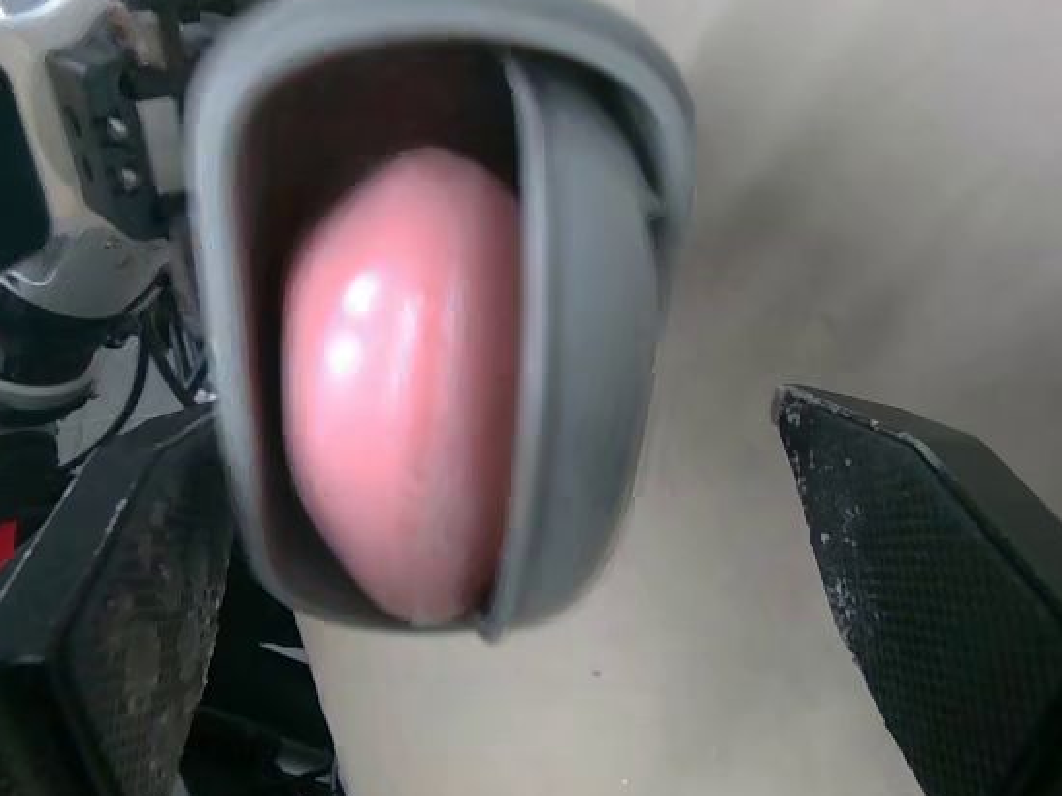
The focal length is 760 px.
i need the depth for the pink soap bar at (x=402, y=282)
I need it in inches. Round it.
2 inches
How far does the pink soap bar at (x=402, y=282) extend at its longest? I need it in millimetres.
40 millimetres
